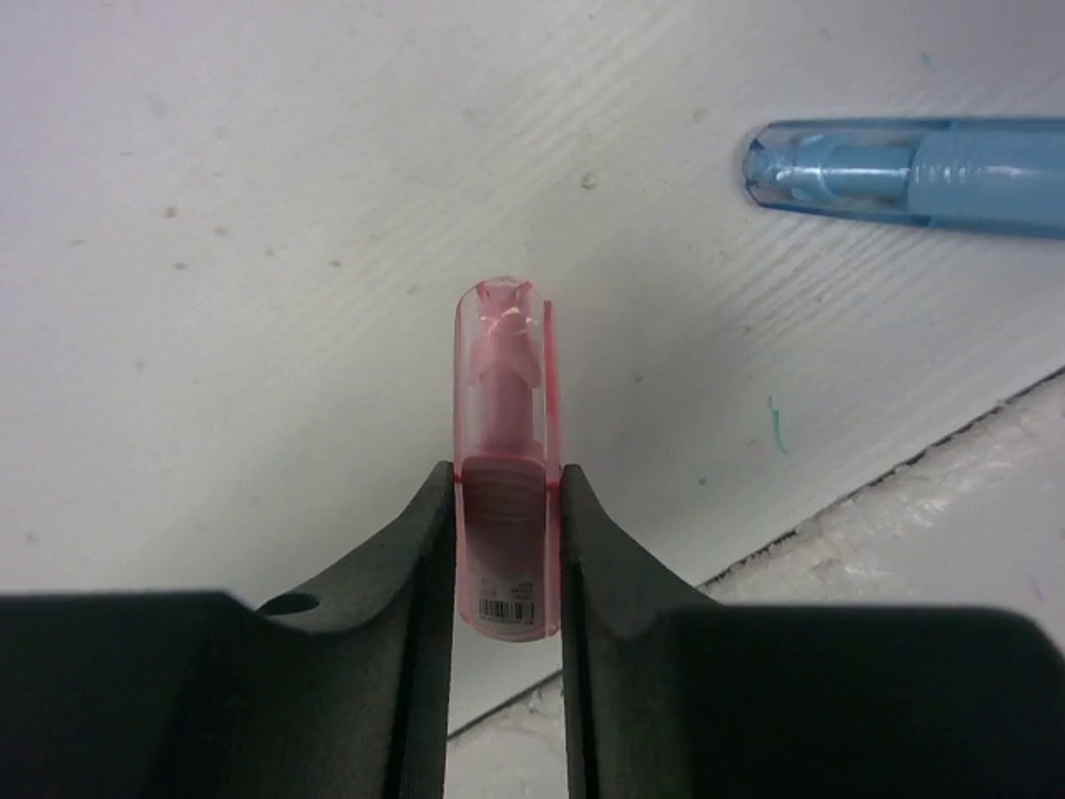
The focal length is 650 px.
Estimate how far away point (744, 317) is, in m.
0.173
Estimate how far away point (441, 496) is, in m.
0.127
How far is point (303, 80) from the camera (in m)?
0.173
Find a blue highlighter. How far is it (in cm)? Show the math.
Position in the image: (989, 175)
Edge pixels: (904, 120), (904, 222)
Span in the image = 222 - 120 = 102 px
Real span: about 2.3 cm
Depth = focal length * real span / span in the image = 650 * 2.3 / 102 = 14.7 cm
